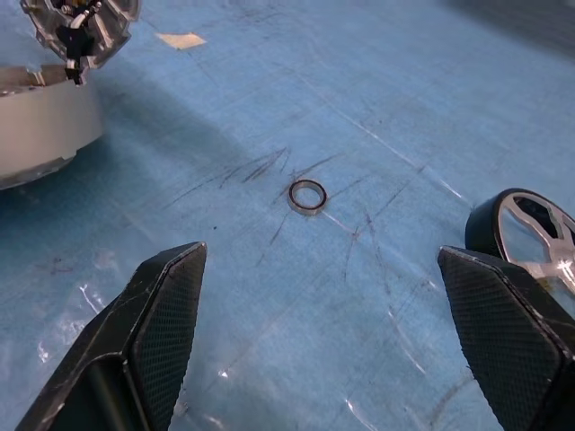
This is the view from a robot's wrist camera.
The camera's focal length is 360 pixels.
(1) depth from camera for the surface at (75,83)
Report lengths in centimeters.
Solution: 14.3 centimeters
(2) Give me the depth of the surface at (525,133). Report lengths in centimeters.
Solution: 26.4 centimeters
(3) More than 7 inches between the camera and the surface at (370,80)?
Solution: Yes
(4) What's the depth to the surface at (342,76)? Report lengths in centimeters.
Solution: 26.1 centimeters
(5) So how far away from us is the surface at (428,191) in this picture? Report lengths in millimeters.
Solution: 202 millimeters
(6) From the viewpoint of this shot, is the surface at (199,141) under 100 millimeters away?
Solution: No
